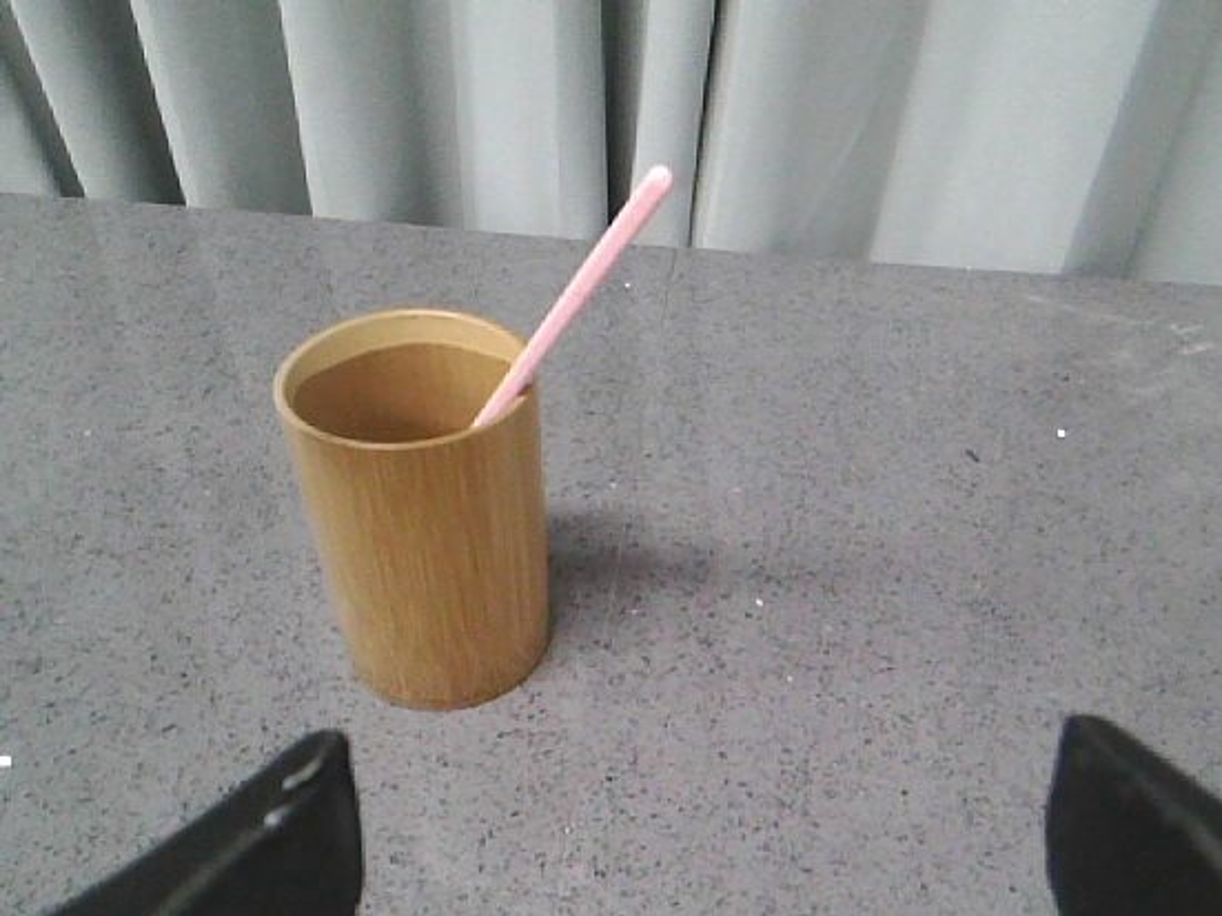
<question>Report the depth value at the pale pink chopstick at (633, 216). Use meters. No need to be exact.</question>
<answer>0.30 meters</answer>
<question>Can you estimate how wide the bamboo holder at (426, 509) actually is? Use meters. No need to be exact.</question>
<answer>0.08 meters</answer>
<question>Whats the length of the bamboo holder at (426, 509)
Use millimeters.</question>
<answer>147 millimeters</answer>
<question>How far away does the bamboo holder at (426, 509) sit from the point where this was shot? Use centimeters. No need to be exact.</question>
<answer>34 centimeters</answer>
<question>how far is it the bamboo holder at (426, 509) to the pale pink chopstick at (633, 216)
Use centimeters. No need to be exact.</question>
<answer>11 centimeters</answer>
